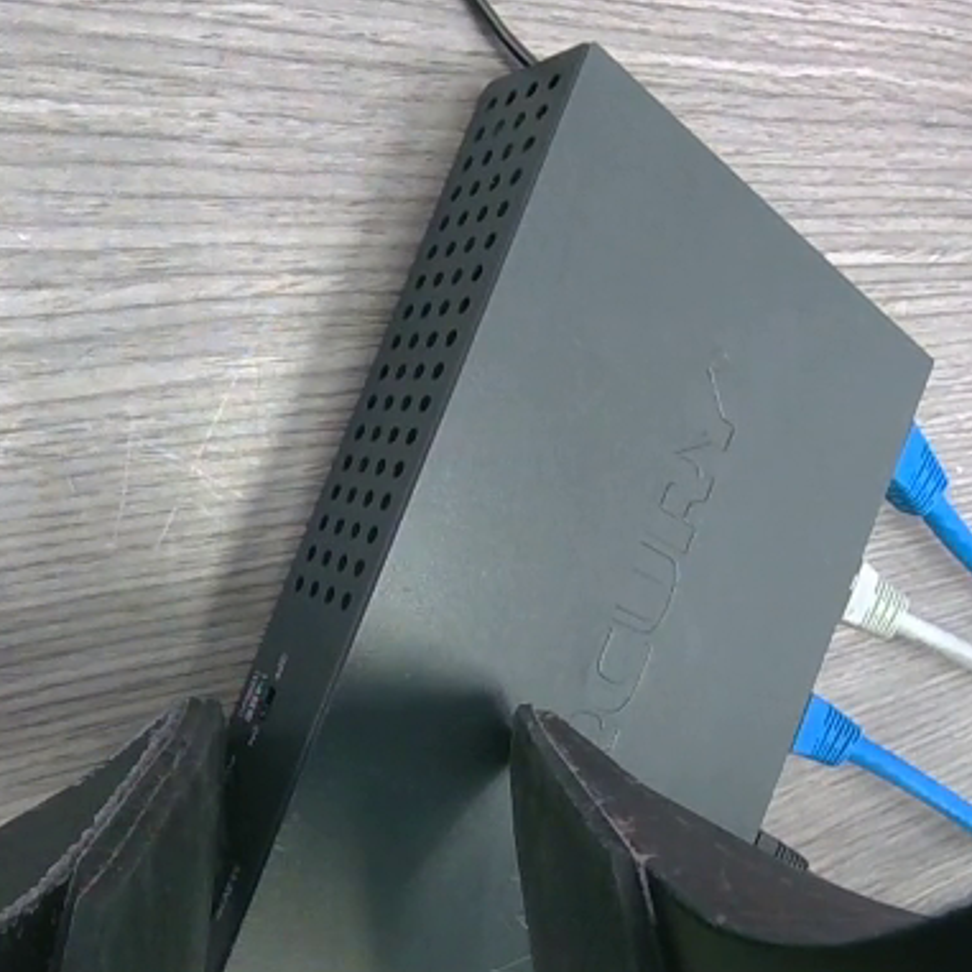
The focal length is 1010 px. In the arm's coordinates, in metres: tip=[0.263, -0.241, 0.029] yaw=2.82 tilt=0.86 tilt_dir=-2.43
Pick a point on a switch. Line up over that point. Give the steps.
Switch: pixel (590, 427)
Where the gripper would land: (365, 730)
Offset right in the picture ≈ 0.031 m
Offset up in the picture ≈ 0.045 m
Picture right, in the arm's axes = (cos(yaw), sin(yaw)) = (cos(2.82), sin(2.82)) = (-0.949, 0.316)
Picture up, in the arm's axes = (-sin(yaw), cos(yaw)) = (-0.316, -0.949)
Move = offset right * picture right + offset up * picture up = 0.031 * (-0.949, 0.316) + 0.045 * (-0.316, -0.949) = (-0.044, -0.033) m
Target = tip + move = (0.263, -0.241) + (-0.044, -0.033) = (0.219, -0.274) m
Length of the move = sqrt((-0.044)^2 + (-0.033)^2) = 0.055 m
Lined up before moving (within 0.02 m)? 0.055 >= 0.02, so no
